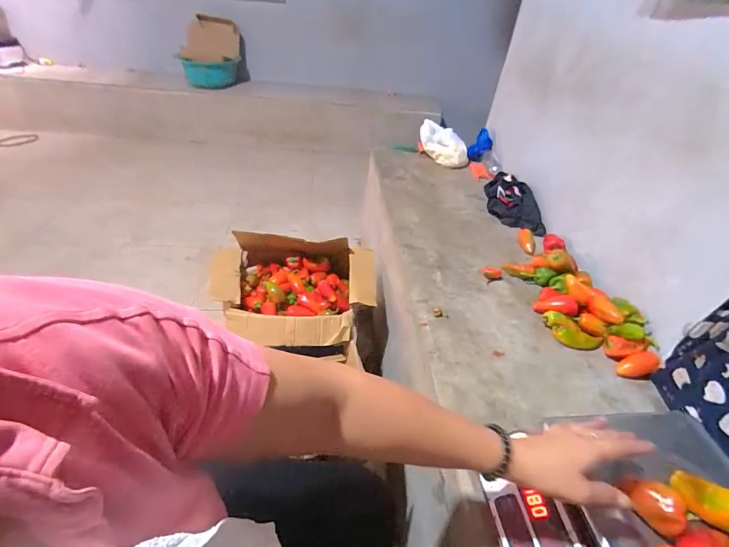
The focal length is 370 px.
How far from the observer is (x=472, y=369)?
682mm

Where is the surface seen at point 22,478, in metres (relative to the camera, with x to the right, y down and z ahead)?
(-0.128, 0.077, 0.140)

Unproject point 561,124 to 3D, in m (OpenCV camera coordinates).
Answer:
(0.538, -0.405, 1.016)

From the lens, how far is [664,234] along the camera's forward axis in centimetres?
72.1

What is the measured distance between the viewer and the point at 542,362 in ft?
2.34

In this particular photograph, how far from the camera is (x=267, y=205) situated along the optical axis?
207.6cm

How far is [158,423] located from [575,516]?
45.6cm

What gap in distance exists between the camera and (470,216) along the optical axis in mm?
1112

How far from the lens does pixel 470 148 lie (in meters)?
1.41

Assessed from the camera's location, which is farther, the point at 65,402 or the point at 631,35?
the point at 631,35

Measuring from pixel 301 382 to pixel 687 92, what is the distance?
0.82 metres

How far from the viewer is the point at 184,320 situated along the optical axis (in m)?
0.24

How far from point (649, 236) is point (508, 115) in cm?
68.2

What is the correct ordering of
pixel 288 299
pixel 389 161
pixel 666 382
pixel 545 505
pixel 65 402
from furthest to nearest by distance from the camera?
pixel 389 161 > pixel 288 299 > pixel 666 382 > pixel 545 505 > pixel 65 402

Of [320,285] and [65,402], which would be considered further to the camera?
[320,285]

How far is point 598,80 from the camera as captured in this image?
0.86 meters

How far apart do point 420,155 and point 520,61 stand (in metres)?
0.46

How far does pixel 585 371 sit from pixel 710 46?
58.3 centimetres

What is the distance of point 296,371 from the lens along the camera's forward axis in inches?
12.81

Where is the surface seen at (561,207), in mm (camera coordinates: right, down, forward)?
(534, -180, 1010)

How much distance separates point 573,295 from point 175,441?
81.2 centimetres

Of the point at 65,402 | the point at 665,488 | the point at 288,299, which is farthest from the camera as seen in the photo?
the point at 288,299

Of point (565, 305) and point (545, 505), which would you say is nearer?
point (545, 505)
